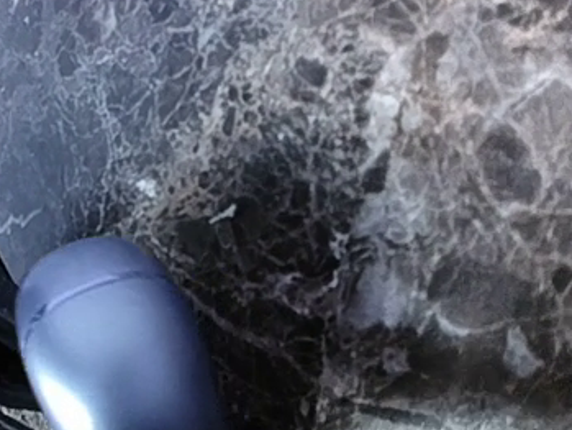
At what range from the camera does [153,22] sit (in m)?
0.13

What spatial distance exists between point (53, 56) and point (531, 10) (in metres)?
0.16

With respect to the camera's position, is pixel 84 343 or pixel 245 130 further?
pixel 245 130

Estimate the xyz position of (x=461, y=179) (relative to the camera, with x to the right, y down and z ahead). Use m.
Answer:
(0.025, -0.005, 0.077)

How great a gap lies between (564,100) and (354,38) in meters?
0.04

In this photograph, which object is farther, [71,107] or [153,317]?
[71,107]

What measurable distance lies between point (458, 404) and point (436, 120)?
0.133 ft

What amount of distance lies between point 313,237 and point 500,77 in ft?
0.13

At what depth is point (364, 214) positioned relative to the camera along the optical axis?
8.8cm

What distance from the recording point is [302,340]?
0.319 feet

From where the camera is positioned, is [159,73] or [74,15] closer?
[159,73]

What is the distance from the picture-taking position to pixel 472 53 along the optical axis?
0.244 feet

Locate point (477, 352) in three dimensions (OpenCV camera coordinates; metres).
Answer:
(0.027, 0.019, 0.075)

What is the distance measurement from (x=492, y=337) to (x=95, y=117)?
122 millimetres

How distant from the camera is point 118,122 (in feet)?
0.47

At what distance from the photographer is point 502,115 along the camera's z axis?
0.236 ft

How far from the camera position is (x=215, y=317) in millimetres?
114

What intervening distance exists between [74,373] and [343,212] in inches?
2.04

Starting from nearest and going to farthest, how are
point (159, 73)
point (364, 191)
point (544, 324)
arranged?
point (544, 324)
point (364, 191)
point (159, 73)

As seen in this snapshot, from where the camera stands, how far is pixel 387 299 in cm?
8.5

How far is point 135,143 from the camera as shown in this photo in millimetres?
136

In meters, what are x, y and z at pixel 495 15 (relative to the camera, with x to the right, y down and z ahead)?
(0.030, -0.027, 0.072)

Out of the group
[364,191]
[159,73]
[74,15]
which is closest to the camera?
[364,191]
